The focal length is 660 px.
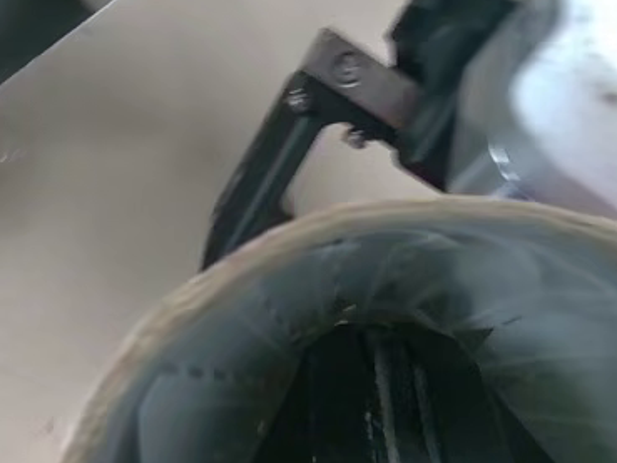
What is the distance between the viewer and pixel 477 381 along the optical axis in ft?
0.24

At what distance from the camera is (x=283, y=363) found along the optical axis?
90 mm

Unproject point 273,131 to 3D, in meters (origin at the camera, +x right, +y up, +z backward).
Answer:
(-0.007, 0.020, -0.131)

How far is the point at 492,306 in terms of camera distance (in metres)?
0.09

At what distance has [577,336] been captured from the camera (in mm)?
80

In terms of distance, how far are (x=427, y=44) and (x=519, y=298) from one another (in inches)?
2.22

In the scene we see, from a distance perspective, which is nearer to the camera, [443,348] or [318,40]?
[443,348]

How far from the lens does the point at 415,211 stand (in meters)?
0.07

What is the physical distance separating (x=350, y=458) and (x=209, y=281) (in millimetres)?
22

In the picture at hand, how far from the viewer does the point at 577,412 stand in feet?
0.28

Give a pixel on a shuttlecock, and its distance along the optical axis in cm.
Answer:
(201, 457), 7.5 cm

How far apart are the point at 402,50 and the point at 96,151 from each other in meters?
0.12

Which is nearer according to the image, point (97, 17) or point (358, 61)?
point (358, 61)

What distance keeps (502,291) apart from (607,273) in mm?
16

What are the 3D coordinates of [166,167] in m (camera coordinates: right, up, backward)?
(-0.045, 0.020, -0.212)

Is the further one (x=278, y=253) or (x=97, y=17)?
(x=97, y=17)

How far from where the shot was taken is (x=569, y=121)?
70 millimetres

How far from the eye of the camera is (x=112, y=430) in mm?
59
